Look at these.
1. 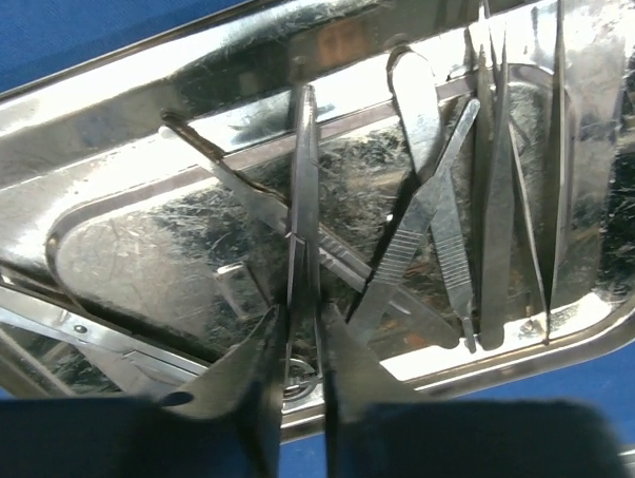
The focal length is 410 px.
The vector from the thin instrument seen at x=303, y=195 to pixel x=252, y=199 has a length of 1.5 centimeters.
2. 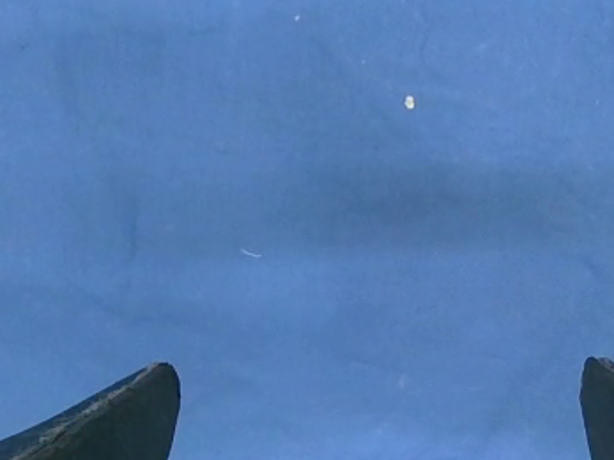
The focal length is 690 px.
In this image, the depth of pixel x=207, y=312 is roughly 25.4 centimeters.
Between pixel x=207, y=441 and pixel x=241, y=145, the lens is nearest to pixel x=241, y=145.
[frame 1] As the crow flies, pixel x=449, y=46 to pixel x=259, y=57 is 4.8 centimeters.
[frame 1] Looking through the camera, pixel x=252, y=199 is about 12.4 centimeters away.
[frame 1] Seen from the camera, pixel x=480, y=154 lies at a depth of 12.1 centimeters.
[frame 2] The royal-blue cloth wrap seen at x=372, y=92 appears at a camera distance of 21.9 centimeters.
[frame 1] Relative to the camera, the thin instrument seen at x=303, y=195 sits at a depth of 12.3 centimeters.
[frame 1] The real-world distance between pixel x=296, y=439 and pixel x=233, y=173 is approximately 13.5 centimeters.
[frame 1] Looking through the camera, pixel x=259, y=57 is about 10.1 centimeters away.
